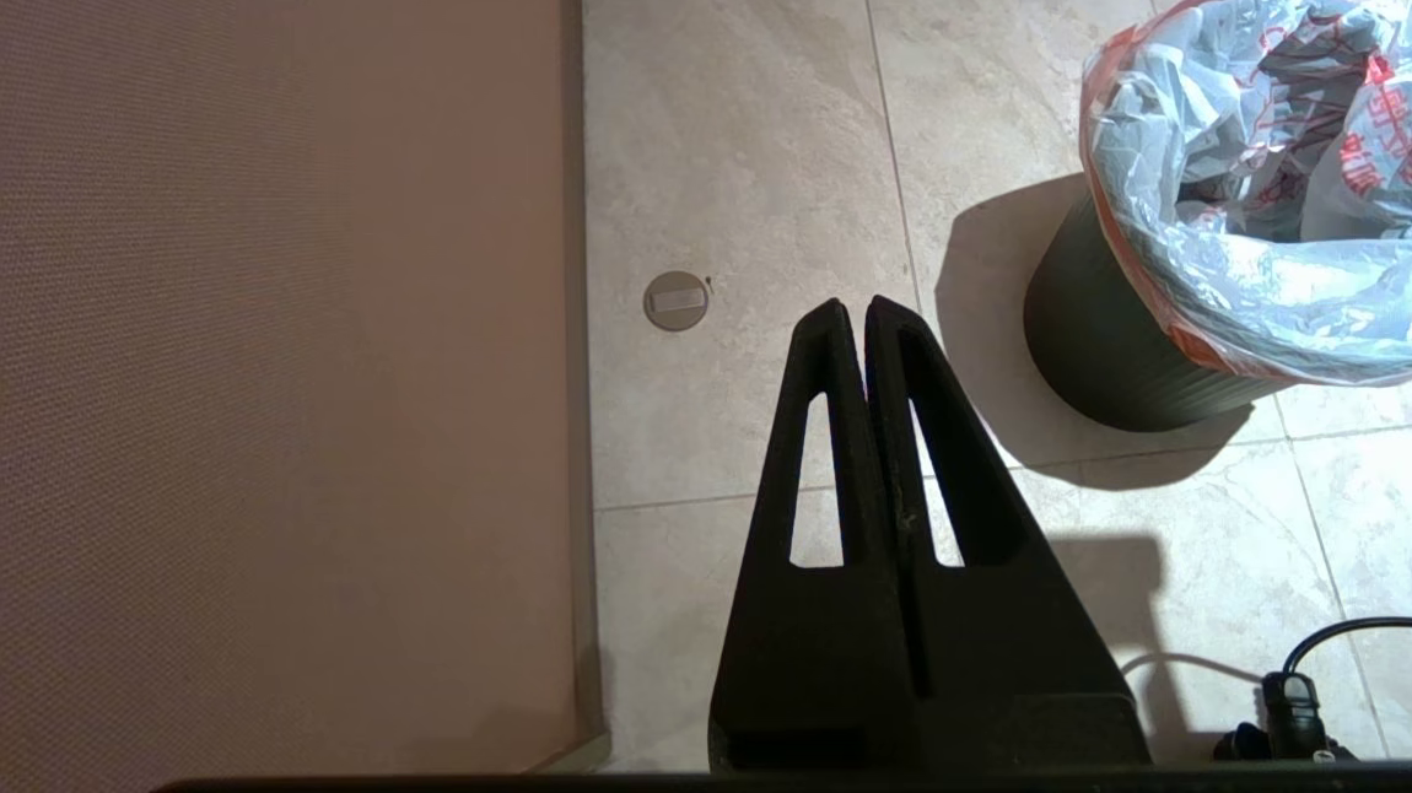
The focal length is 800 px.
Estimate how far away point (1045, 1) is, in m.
0.889
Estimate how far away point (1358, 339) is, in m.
0.405
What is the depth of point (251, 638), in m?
0.262
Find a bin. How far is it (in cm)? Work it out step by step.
Pixel: (1104, 340)
Endpoints: (1039, 264), (1202, 420)
Span in the image = sqrt((1202 - 1039)^2 + (420 - 264)^2) = 226 px
True span ≈ 17.6 cm
Depth = focal length * true span / span in the image = 800 * 17.6 / 226 = 62.3 cm
